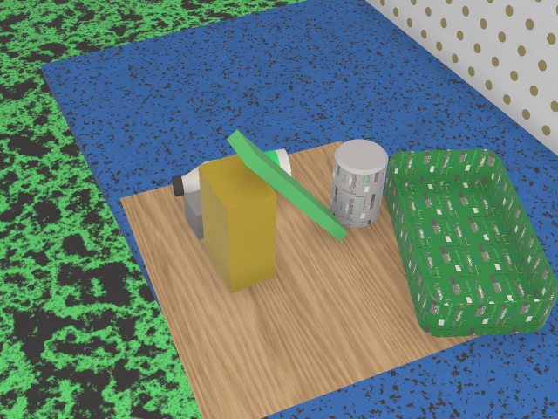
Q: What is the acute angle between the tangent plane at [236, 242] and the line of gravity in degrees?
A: Around 0°
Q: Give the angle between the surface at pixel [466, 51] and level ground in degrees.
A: Around 90°
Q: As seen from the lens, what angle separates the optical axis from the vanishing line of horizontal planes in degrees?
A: Around 45°
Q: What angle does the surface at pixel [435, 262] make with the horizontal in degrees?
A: Around 0°
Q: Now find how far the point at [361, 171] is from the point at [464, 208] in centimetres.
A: Around 20.3 cm
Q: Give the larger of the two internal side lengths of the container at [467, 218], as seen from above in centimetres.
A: Around 28.1 cm
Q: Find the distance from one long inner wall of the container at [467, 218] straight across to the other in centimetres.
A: Around 16.0 cm
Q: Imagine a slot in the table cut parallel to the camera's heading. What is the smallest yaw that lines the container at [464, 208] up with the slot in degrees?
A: Around 5°
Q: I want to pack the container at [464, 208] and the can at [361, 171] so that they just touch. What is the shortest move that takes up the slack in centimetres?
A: Around 1.4 cm
